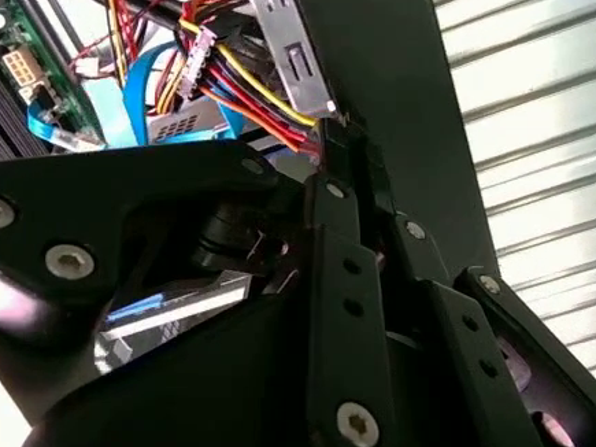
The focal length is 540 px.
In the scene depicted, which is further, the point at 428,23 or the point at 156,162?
the point at 428,23

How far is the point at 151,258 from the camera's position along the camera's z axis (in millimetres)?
100

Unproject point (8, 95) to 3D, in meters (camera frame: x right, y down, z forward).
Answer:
(-0.169, -0.075, 0.315)

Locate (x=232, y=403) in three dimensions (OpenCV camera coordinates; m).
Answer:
(-0.008, 0.023, 0.070)

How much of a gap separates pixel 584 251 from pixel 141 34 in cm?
35.6

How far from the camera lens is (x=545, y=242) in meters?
0.414

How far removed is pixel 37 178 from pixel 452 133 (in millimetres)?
128

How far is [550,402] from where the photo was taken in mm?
103

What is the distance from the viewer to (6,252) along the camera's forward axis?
0.068 meters

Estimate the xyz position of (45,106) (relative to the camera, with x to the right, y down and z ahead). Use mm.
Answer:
(-143, -67, 306)

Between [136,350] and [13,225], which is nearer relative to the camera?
[13,225]

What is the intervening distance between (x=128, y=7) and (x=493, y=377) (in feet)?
0.772

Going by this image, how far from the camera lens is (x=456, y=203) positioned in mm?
185

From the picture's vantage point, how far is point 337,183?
126 mm

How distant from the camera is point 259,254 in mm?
115

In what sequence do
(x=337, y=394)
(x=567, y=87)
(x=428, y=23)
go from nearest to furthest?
(x=337, y=394)
(x=428, y=23)
(x=567, y=87)

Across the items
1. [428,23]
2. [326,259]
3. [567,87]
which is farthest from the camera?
[567,87]

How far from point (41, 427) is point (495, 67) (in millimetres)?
340

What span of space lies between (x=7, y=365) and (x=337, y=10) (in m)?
0.121

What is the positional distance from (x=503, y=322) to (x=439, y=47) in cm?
8.3

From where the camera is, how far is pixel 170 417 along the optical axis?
6.4 cm

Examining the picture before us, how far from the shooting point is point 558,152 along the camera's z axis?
0.372m

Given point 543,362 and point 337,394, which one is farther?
point 543,362
